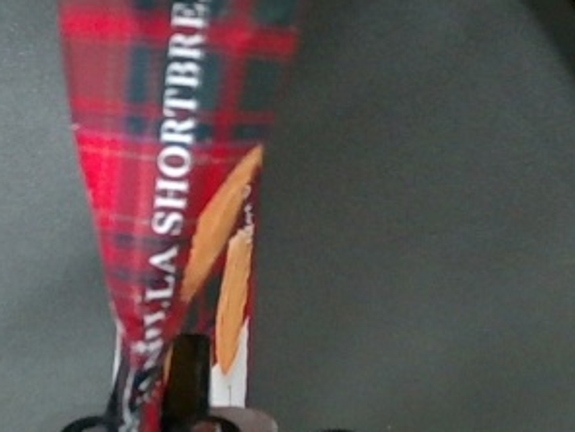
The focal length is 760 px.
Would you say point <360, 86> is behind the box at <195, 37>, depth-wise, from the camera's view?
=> Yes
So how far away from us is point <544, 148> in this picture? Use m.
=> About 0.231 meters
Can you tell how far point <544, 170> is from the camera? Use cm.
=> About 23.3 centimeters
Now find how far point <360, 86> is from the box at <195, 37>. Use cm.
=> About 11.3 centimeters
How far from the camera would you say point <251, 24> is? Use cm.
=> About 11.0 centimeters
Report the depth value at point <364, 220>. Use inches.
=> About 8.9 inches
